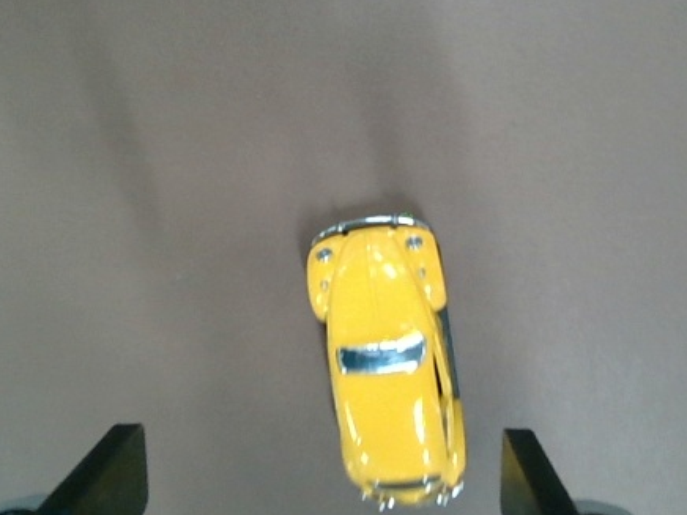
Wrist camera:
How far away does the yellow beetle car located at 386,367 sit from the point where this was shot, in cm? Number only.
20.2
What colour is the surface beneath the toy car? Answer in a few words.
Plain greyish brown
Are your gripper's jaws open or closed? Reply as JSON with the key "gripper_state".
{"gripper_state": "open"}
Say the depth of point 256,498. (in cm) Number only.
25.9
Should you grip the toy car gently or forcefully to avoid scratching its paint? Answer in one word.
Gently
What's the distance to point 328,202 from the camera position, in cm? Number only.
22.1
